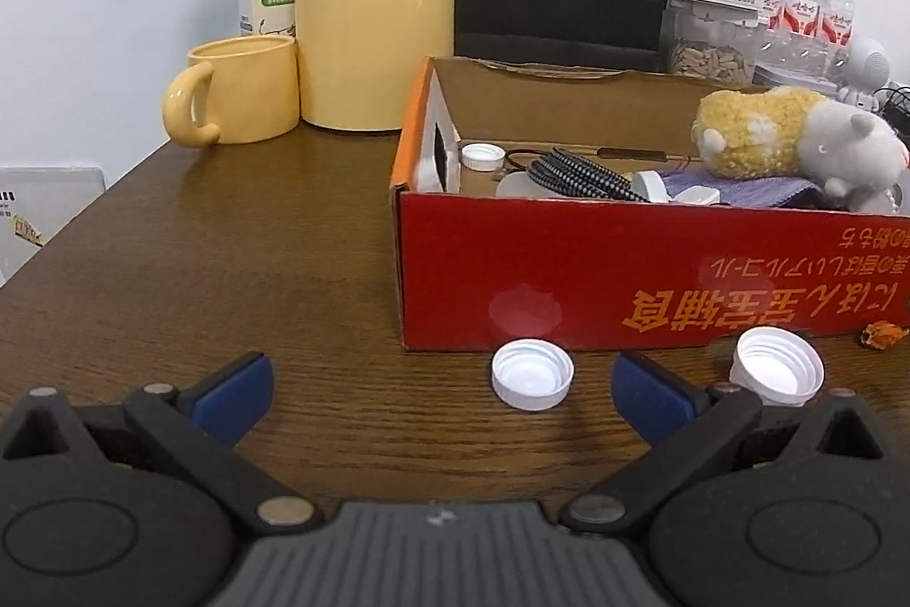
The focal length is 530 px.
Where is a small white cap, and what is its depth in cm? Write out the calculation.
Position in the image: (531, 371)
Edge pixels: (491, 375), (573, 375)
Size in pixels = 573 - 491 = 82 px
True size: about 3.0 cm
Depth = focal length * true size / size in pixels = 530 * 3.0 / 82 = 19.4 cm
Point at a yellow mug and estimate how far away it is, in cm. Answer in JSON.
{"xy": [238, 88], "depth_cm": 39.3}
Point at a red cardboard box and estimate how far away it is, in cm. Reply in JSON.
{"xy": [586, 275], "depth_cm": 18.4}
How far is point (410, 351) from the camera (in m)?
0.209
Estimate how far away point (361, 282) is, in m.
0.252
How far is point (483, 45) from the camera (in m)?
0.535
